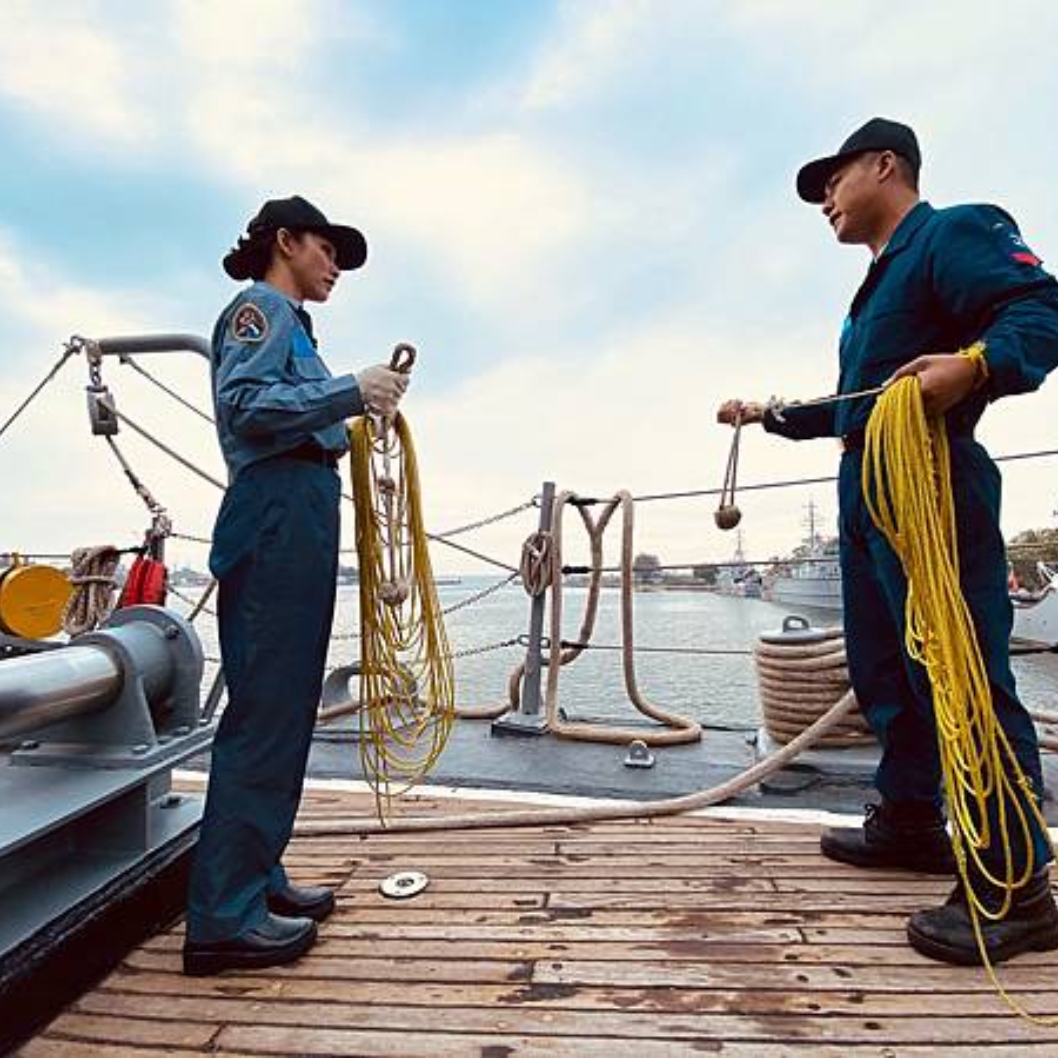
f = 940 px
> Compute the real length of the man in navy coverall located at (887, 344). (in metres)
1.77
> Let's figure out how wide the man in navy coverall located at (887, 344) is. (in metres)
0.59
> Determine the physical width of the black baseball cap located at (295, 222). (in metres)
0.19
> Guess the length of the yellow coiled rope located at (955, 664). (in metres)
1.23
